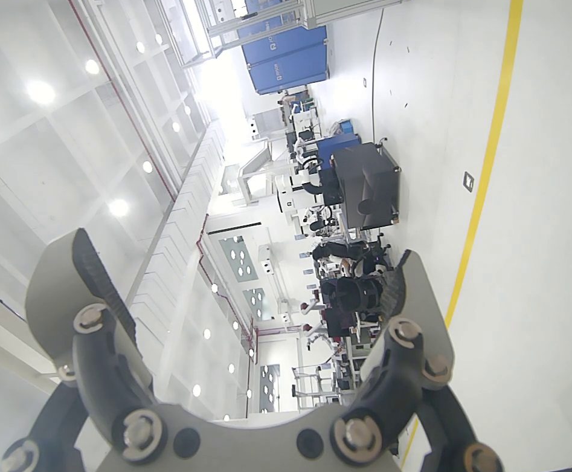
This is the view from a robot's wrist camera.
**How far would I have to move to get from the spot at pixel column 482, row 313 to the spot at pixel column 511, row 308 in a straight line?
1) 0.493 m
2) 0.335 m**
2)

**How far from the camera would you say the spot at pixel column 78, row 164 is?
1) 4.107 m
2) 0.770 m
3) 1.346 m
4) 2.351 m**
1)

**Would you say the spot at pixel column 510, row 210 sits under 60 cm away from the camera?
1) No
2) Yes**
1)

